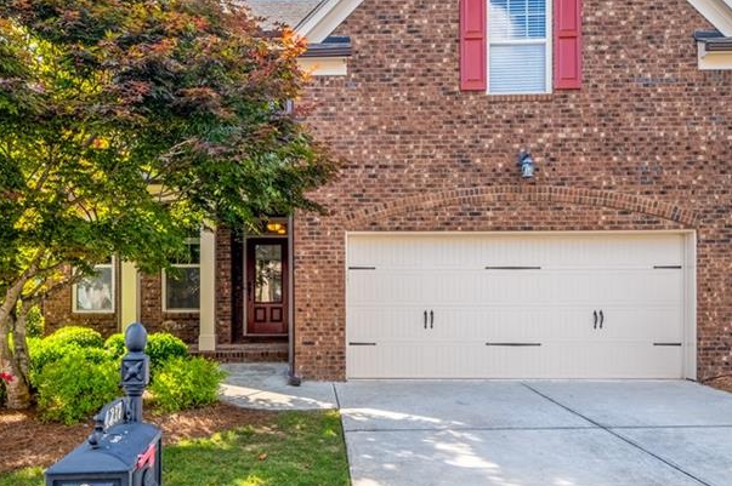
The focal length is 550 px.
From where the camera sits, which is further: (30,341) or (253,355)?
(253,355)

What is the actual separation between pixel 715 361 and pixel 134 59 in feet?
29.9

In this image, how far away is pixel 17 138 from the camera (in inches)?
188

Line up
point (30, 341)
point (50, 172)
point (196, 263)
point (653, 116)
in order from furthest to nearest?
point (196, 263) > point (653, 116) > point (30, 341) > point (50, 172)

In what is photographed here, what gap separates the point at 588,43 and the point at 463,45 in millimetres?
1881

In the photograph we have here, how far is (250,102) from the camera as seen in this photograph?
5.23 metres

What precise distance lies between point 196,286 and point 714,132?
29.4ft

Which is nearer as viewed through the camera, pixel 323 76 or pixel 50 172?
pixel 50 172

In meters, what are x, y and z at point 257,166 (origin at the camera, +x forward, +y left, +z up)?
(5.16, 1.05, 0.73)

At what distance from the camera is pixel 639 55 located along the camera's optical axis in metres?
8.66

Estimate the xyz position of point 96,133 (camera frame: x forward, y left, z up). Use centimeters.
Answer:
(475, 248, 100)

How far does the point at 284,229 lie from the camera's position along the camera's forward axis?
1072 centimetres

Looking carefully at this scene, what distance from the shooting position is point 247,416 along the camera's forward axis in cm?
648

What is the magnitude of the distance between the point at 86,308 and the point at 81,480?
9.58m

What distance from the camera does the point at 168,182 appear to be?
5.37m

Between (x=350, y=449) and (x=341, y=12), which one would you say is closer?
(x=350, y=449)

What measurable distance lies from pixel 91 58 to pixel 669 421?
23.5 ft

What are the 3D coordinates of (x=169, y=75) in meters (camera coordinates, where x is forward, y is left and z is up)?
(4.71, 1.78, 1.51)

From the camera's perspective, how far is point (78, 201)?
5271 mm

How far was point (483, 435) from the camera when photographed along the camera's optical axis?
611 cm

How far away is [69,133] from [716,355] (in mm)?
9362

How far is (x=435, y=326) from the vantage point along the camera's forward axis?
28.7 feet

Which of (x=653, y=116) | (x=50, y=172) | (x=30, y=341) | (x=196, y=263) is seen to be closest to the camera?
(x=50, y=172)
